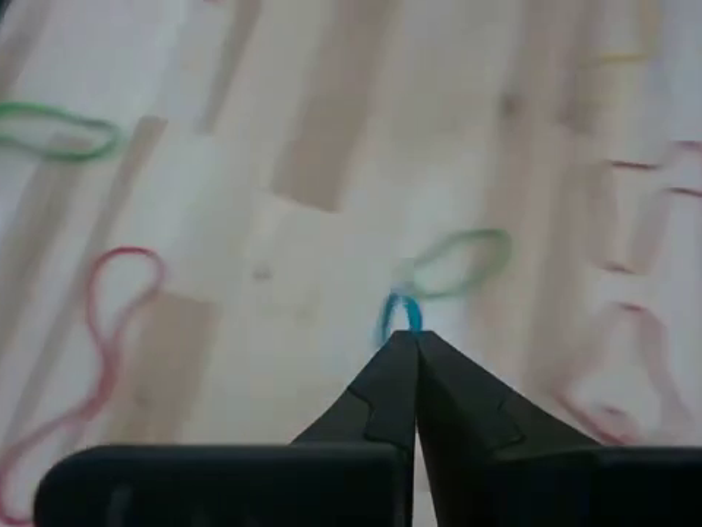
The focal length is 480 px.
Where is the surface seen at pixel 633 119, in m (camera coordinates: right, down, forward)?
(0.208, -0.106, 0.341)

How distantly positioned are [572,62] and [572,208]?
0.382 ft

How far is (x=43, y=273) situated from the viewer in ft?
0.865

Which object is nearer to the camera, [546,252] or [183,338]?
[183,338]

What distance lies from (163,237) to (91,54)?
126mm

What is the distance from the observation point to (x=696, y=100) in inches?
13.89

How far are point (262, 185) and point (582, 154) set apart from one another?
0.221m

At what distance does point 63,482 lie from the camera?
0.121 feet

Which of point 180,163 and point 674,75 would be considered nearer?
point 180,163

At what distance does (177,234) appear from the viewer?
0.278 metres

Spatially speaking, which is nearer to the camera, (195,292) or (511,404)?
(511,404)

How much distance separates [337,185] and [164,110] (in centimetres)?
11.4

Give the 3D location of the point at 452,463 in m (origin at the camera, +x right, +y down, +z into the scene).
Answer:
(0.016, 0.031, 0.074)

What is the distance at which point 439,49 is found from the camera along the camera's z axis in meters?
0.332

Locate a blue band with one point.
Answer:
(401, 314)

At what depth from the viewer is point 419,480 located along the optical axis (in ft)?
0.866

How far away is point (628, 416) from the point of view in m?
0.288

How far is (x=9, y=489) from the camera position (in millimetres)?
238
